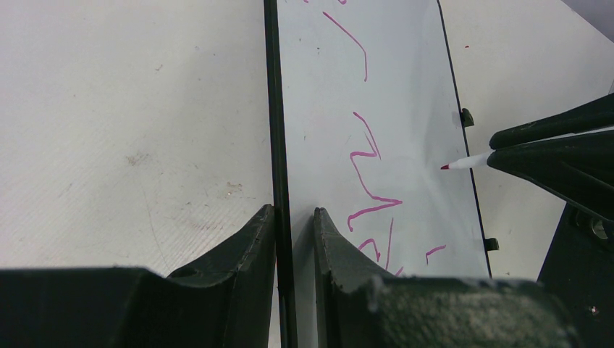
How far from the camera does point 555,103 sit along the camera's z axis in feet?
1.51

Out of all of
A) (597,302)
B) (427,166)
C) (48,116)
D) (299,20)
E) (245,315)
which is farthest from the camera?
(597,302)

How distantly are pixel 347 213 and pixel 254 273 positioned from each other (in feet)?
0.31

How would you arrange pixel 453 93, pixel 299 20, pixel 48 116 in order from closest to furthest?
pixel 299 20, pixel 48 116, pixel 453 93

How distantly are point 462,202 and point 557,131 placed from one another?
0.370 ft

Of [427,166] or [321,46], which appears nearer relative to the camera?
[321,46]

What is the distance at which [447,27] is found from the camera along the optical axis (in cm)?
44.1

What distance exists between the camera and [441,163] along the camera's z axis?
0.27 m

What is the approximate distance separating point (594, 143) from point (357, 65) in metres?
0.14

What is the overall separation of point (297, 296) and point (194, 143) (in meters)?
0.24

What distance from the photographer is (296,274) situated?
0.13 m

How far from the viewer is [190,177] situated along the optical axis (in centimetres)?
31.2

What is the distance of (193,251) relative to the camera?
0.30 meters

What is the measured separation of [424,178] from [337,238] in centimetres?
16.3

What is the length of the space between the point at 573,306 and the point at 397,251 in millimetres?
339

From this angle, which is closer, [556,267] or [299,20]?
[299,20]

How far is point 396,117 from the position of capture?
227 mm

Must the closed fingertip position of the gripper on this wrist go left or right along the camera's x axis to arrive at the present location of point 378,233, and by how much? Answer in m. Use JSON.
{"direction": "right", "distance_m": 0.048}

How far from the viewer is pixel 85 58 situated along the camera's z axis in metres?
0.31

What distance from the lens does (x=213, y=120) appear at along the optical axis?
0.33 metres

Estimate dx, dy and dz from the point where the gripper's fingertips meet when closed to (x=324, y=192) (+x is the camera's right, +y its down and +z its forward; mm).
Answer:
(15, -10, 8)

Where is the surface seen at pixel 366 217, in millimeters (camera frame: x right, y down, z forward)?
(35, 22, 179)

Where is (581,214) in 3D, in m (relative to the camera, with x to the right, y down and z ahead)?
(0.370, 0.048, 0.414)

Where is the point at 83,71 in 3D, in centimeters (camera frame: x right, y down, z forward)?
(-22.1, -10.6, 30.8)

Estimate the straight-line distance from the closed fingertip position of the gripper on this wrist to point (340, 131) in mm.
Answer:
57

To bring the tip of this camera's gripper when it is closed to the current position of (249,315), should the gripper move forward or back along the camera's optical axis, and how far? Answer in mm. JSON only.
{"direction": "back", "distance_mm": 80}

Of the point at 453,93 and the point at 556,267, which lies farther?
the point at 556,267
